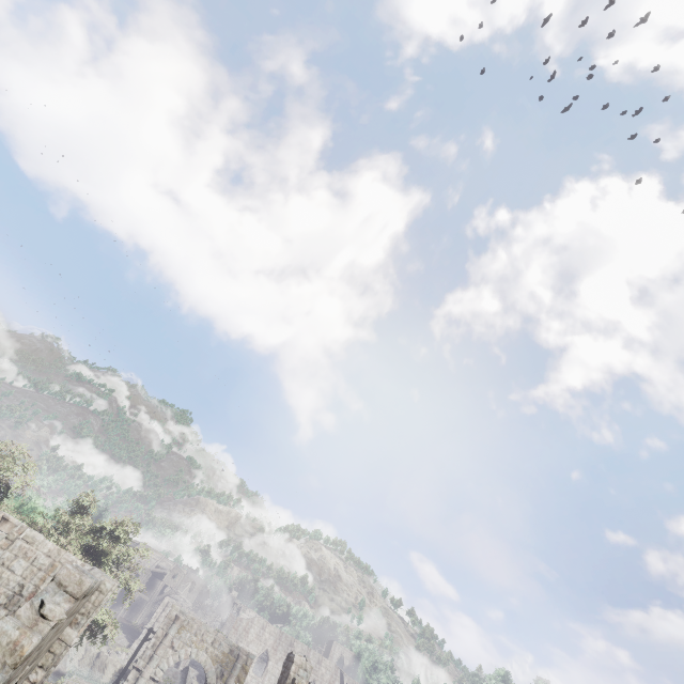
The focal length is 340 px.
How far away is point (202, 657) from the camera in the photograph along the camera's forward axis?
2564 centimetres

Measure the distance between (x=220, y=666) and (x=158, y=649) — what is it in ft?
15.6

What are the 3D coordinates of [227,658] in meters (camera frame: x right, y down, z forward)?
(-8.78, 24.22, 26.14)

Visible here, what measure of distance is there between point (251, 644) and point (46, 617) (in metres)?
59.4

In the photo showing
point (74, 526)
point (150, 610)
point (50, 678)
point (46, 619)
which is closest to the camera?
point (46, 619)

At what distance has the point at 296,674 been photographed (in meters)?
20.1

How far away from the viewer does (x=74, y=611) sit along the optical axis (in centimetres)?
945

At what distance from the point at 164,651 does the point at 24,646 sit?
26.8 meters

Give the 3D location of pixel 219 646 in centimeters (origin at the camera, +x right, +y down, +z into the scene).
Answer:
(-945, 2349, 2642)

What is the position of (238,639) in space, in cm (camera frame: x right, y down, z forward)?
(-1529, 4414, 5072)

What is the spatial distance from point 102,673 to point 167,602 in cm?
1091

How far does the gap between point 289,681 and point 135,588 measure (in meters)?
10.8

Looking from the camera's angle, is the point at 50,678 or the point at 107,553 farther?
the point at 50,678

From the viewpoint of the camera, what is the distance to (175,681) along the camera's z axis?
33.8 m

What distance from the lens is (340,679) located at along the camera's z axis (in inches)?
2191

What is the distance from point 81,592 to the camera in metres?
7.99

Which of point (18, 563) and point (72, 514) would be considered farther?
point (72, 514)

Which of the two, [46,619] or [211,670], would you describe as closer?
[46,619]

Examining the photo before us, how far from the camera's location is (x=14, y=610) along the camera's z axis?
13805 mm

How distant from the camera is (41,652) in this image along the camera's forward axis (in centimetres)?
866

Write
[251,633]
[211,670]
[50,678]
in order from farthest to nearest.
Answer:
[251,633], [50,678], [211,670]

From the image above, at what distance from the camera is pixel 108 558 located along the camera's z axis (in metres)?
20.6

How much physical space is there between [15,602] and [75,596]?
411 inches
